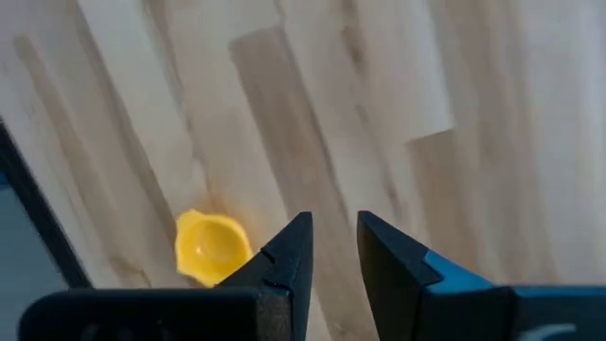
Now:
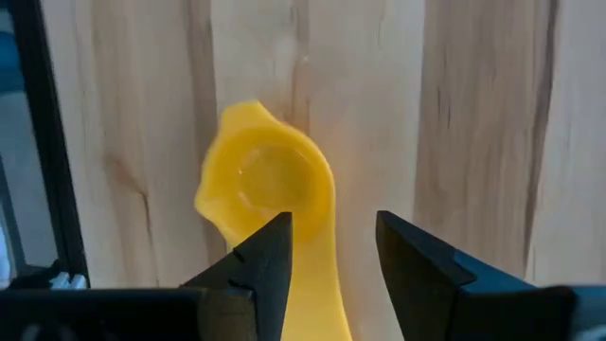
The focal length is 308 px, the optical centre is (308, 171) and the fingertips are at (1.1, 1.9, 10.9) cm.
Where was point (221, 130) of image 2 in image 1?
[179, 230]
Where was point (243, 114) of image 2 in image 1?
[189, 219]
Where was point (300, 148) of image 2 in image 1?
[226, 225]
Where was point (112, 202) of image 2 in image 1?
[121, 283]
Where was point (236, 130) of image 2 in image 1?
[188, 228]
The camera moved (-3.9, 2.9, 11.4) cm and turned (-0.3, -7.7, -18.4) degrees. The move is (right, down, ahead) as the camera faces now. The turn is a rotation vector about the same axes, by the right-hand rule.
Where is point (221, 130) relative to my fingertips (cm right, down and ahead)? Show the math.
Same point in image 1: (179, 230)
Lens distortion: small
With the camera's turn undone = (179, 230) rotated by (0.3, 7.7, 18.4) degrees = (214, 190)
Shift in y = 190 − 130 = 60 px
Pixels from centre = 190 − 171 = 19 px
Depth = (focal length × move down − pixels from centre × move ahead) ÷ shift = (308 × 2.9 − 19 × 11.4) ÷ 60 = (893.2 − 216.6) ÷ 60 = 676.6 ÷ 60 = 11.3 cm
Right of the camera = (x − centre x) × depth ÷ focal length = (221 − 308) × 11.3 ÷ 308 = -3.2 cm
Down from the camera = (y − centre y) × depth ÷ focal length = (130 − 171) × 11.3 ÷ 308 = -1.5 cm
From the fingertips = (right, down, depth) − fingertips = (-3.2, -1.5, 11.3) − (1.1, 1.9, 10.9) = (-4.3, -3.4, 0.4) cm
Is that point where the fingertips would close? no
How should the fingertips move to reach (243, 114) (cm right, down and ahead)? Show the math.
Same point in image 1: (189, 219)
Lens distortion: small
With the camera's turn undone = (189, 219) rotated by (0.3, 7.7, 18.4) degrees = (226, 183)
Shift in y = 183 − 114 = 69 px
Pixels from centre = 183 − 171 = 12 px
Depth = (focal length × move down − pixels from centre × move ahead) ÷ shift = (308 × 2.9 − 12 × 11.4) ÷ 69 = (893.2 − 136.8) ÷ 69 = 756.4 ÷ 69 = 11.0 cm
Right of the camera = (x − centre x) × depth ÷ focal length = (243 − 308) × 11.0 ÷ 308 = -2.3 cm
Down from the camera = (y − centre y) × depth ÷ focal length = (114 − 171) × 11.0 ÷ 308 = -2.0 cm
From the fingertips = (right, down, depth) − fingertips = (-2.3, -2.0, 11.0) − (1.1, 1.9, 10.9) = (-3.4, -3.9, 0.1) cm
Is that point where the fingertips would close? no
